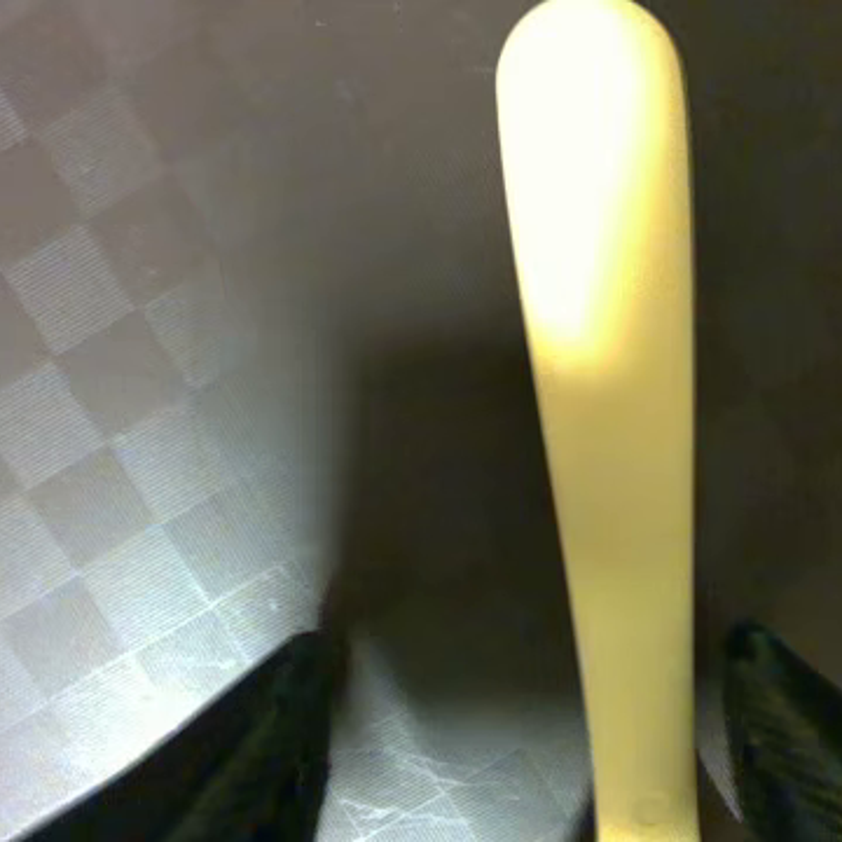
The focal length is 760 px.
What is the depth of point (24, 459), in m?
0.098
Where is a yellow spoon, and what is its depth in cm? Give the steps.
Pixel: (590, 66)
Edges: (543, 424), (691, 416)
Span in pixels = sqrt((691 - 543)^2 + (424 - 416)^2) = 148 px
Physical span: about 1.7 cm
Distance = focal length * physical span / span in pixels = 760 * 1.7 / 148 = 8.7 cm
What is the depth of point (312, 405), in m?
0.099
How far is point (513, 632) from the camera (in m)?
0.101
